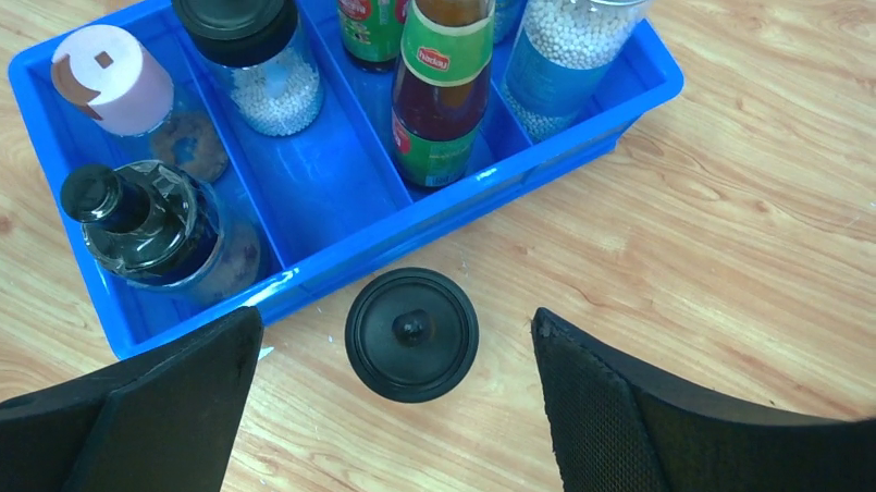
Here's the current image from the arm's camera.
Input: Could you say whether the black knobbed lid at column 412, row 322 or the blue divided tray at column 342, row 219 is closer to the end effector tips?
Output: The black knobbed lid.
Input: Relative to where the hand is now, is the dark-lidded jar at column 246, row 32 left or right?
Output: Left.
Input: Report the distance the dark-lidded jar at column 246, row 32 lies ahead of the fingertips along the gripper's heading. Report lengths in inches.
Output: About 6.4 inches.
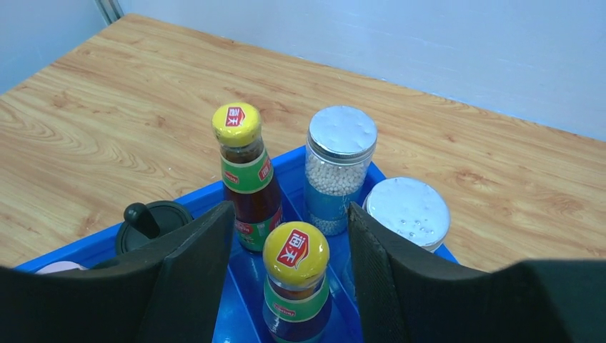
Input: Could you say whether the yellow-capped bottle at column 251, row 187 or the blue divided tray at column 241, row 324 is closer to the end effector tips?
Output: The yellow-capped bottle.
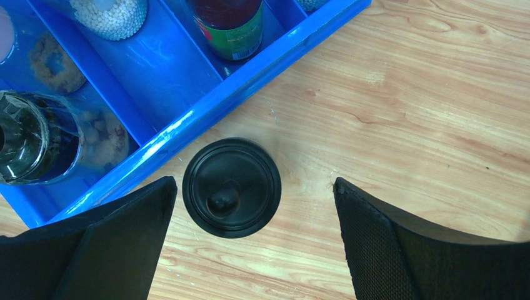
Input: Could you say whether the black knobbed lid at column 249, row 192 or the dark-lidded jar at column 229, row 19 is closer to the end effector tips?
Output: The black knobbed lid.
